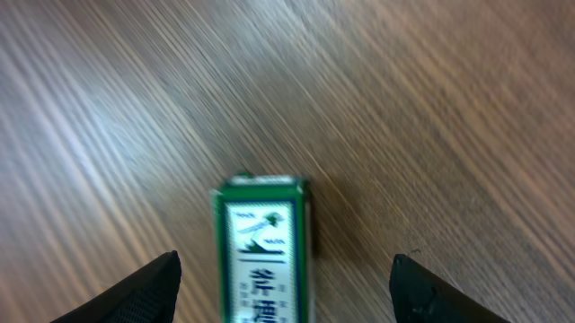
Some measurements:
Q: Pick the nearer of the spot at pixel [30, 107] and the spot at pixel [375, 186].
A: That would be the spot at pixel [375, 186].
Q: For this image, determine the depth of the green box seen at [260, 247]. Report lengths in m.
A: That's 0.098 metres.
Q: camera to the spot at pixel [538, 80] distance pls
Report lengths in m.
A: Somewhere near 0.108 metres.
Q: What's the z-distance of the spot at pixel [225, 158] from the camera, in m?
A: 0.128 metres.
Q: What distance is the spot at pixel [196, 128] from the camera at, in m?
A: Looks like 0.130 metres.
